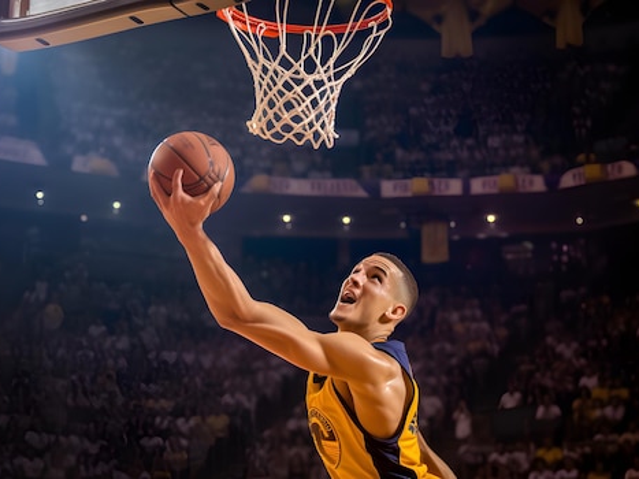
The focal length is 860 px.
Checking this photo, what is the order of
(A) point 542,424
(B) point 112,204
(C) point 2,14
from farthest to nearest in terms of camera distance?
(B) point 112,204, (A) point 542,424, (C) point 2,14

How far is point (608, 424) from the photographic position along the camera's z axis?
11.1 m

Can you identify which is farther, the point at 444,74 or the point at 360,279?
the point at 444,74

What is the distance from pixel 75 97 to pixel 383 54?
5396 mm

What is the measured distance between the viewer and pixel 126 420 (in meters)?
11.2

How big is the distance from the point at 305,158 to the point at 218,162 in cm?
1128

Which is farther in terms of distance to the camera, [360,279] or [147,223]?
[147,223]

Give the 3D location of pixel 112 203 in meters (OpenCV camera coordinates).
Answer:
(-3.23, -0.57, 13.47)

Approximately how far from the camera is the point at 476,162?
1372 centimetres

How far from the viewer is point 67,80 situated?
13800mm

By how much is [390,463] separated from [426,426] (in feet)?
29.0

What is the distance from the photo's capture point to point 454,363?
1233 centimetres

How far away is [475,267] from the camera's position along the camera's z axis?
46.4 ft

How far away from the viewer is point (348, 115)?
48.9 feet

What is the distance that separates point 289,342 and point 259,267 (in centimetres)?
1143

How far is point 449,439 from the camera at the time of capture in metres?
11.6

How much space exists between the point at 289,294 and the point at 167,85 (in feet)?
13.7

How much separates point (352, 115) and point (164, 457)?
6.74 metres

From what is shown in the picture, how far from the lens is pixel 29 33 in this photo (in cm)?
376

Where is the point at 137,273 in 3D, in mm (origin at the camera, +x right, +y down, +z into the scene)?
(-2861, 527, 13565)

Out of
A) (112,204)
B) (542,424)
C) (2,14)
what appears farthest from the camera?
(112,204)

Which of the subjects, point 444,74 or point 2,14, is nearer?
point 2,14

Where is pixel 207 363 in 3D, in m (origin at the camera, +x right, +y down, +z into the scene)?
(-1.59, 1.76, 12.26)
